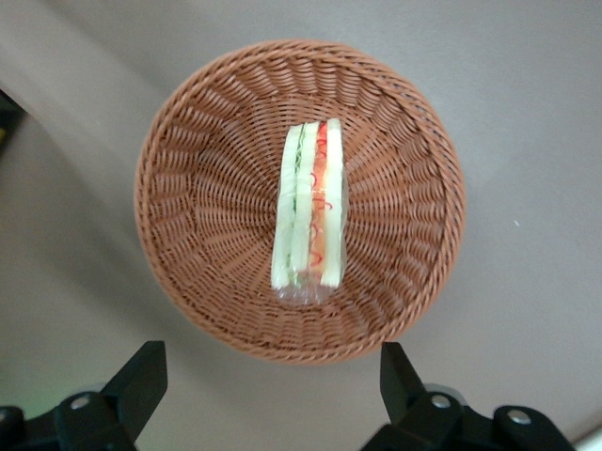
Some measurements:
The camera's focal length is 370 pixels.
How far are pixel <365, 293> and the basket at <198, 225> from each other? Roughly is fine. 187 mm
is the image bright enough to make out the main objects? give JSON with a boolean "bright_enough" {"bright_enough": true}
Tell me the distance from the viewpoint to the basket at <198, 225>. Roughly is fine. 381 mm
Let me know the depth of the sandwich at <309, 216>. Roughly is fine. 272 mm
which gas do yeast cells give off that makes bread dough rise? carbon dioxide
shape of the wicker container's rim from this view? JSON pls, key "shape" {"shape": "round"}
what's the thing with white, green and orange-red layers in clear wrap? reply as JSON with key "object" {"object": "sandwich"}
